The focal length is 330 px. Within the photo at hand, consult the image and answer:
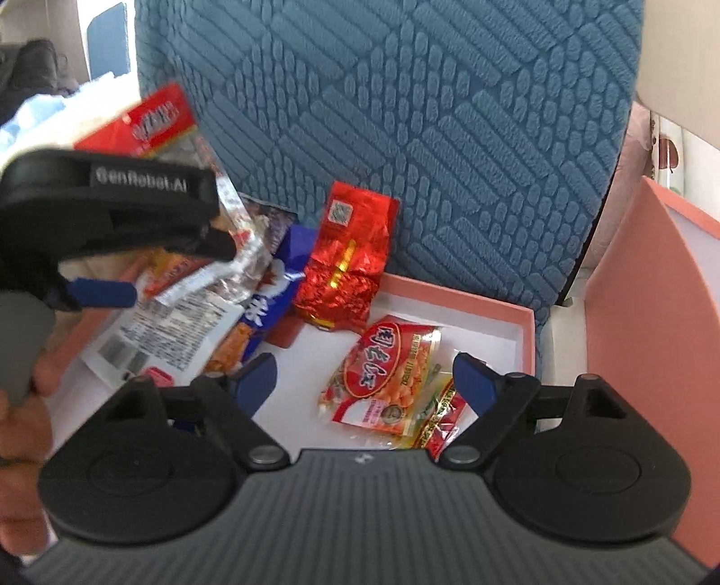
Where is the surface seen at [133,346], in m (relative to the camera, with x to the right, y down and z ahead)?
(-0.162, 0.044, 0.190)

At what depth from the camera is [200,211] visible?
12.0 cm

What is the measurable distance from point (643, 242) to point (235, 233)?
0.27 metres

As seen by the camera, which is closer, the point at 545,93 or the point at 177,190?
the point at 177,190

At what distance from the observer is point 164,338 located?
0.19 m

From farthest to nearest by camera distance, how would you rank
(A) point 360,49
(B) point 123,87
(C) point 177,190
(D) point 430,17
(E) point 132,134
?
1. (B) point 123,87
2. (E) point 132,134
3. (A) point 360,49
4. (D) point 430,17
5. (C) point 177,190

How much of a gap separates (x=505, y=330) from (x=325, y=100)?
7.50 inches

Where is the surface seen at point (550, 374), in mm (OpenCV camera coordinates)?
(126, 61, 195)

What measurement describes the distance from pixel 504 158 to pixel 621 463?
6.47 inches

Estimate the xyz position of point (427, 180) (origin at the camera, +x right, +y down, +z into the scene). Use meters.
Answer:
(0.038, -0.063, 0.194)

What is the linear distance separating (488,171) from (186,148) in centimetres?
22.0

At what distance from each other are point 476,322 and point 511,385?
140 millimetres

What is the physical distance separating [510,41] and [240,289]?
0.728ft

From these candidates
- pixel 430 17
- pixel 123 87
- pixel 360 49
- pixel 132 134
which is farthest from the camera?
pixel 123 87

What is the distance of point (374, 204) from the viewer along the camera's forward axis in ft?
0.70

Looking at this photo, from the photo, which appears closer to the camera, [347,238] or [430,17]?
[430,17]

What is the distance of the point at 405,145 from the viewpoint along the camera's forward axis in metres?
0.18

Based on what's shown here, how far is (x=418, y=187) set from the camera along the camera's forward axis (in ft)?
0.66

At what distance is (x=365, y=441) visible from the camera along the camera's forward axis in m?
0.17

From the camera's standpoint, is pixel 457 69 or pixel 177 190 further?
pixel 457 69

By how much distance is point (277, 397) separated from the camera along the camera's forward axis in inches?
7.55

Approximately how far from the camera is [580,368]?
7.58 inches

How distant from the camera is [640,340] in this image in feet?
0.42
